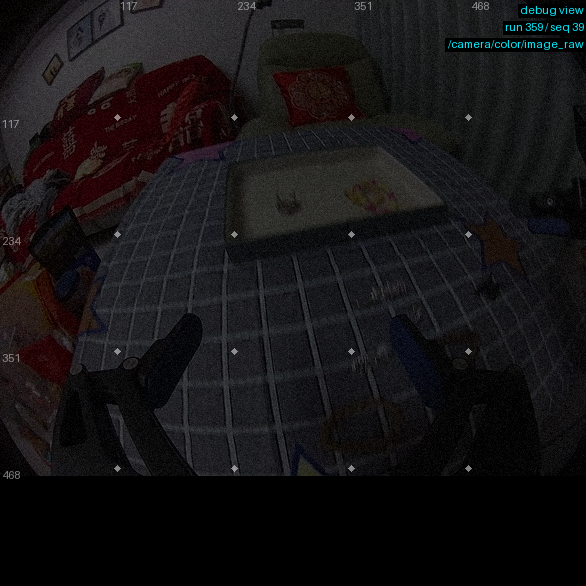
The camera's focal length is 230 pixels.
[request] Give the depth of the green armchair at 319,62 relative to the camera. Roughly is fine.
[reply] About 1004 millimeters
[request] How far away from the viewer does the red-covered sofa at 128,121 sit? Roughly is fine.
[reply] About 1101 millimeters
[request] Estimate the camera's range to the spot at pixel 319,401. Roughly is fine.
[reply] About 147 millimeters
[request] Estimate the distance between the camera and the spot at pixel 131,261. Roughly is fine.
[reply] About 265 millimeters
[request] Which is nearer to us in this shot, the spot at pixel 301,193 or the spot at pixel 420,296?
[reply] The spot at pixel 420,296
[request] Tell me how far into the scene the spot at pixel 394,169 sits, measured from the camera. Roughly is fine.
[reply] About 364 millimeters
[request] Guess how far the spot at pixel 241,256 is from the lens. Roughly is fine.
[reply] About 241 millimeters
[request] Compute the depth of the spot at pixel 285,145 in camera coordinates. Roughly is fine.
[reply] About 497 millimeters
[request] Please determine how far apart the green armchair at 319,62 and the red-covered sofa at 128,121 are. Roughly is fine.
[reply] About 1368 millimeters
